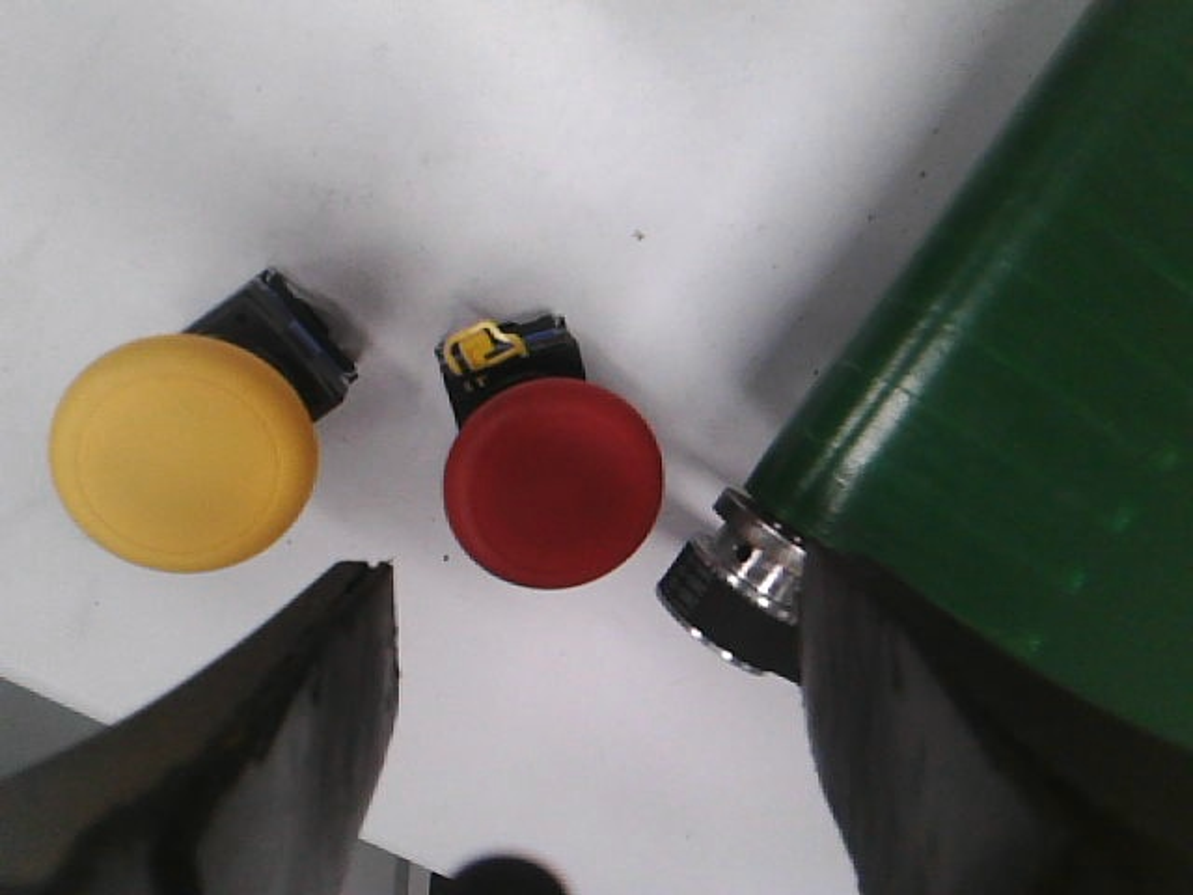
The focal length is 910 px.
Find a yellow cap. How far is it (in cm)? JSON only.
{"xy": [183, 448], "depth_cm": 14.0}
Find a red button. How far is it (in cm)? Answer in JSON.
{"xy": [552, 476], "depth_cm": 15.8}
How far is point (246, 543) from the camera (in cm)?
14.6
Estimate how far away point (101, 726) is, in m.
0.229
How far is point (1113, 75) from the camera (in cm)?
16.3
